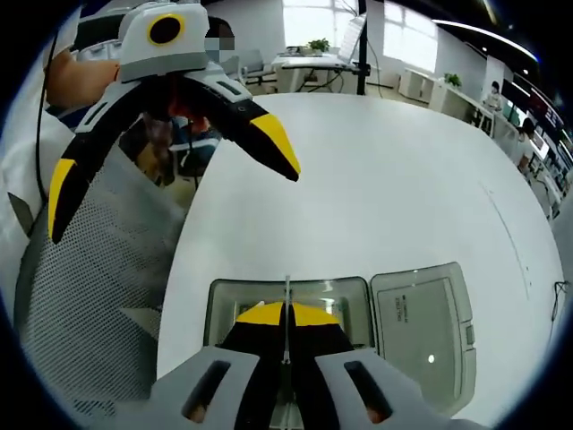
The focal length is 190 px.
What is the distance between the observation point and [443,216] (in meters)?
0.204

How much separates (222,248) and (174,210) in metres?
0.093

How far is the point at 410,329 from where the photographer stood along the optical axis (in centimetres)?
11.0

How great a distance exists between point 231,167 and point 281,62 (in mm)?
1885

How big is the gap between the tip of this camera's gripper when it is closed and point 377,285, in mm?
67

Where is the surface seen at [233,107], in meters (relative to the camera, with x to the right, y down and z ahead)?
(-0.035, -0.073, 0.106)

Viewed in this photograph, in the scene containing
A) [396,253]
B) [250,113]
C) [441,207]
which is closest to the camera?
[250,113]

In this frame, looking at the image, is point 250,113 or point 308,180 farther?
point 308,180

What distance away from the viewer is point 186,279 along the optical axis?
0.581 feet

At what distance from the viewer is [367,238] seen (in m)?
0.195

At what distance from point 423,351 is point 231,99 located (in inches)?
9.63

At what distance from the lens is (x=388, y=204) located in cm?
22.2

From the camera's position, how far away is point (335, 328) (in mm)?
74

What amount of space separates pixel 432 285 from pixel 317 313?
0.124 meters

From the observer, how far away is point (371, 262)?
177 millimetres

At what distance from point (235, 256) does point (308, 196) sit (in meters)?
0.115

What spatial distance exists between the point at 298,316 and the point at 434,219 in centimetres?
23.3

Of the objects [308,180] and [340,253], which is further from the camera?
[308,180]

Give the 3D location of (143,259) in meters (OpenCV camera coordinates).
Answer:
(-0.169, 0.047, 0.173)

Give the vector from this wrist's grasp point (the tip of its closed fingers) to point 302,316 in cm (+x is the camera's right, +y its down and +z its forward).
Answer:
(0.4, -1.2, -3.8)

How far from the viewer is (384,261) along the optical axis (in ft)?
0.579

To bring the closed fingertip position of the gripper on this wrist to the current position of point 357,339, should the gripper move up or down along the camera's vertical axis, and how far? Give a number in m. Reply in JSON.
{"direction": "down", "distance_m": 0.033}

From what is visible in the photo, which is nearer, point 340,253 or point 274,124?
point 274,124

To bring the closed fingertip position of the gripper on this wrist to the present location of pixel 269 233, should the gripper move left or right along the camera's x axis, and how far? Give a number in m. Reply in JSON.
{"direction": "left", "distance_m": 0.023}

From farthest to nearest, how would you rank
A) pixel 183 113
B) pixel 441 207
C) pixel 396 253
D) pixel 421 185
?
pixel 421 185, pixel 441 207, pixel 396 253, pixel 183 113

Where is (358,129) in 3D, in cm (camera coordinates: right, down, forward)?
(15.3, -19.2, 35.2)

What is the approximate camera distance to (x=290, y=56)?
197.0cm
